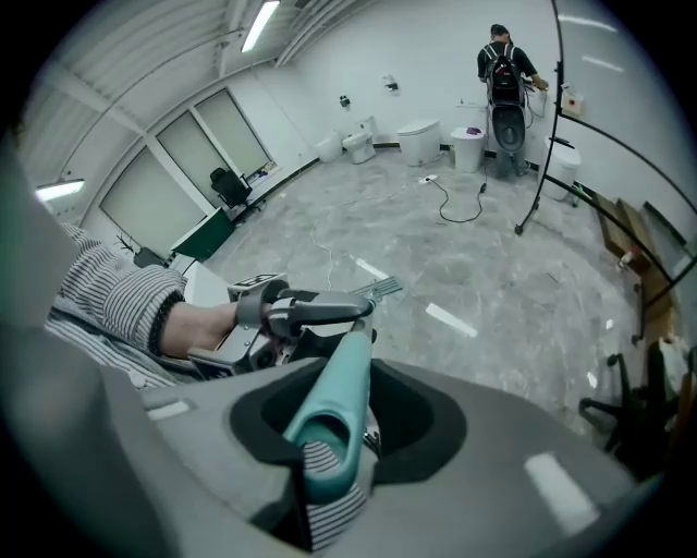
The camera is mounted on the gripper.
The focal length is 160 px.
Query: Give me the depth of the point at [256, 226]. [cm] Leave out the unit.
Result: 244.7
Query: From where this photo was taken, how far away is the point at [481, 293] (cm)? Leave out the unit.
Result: 77.6
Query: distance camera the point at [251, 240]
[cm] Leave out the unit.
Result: 220.0
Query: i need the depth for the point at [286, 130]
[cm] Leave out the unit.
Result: 290.6
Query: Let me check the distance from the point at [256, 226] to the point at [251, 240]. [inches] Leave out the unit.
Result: 15.6
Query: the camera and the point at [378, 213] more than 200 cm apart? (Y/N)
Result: N
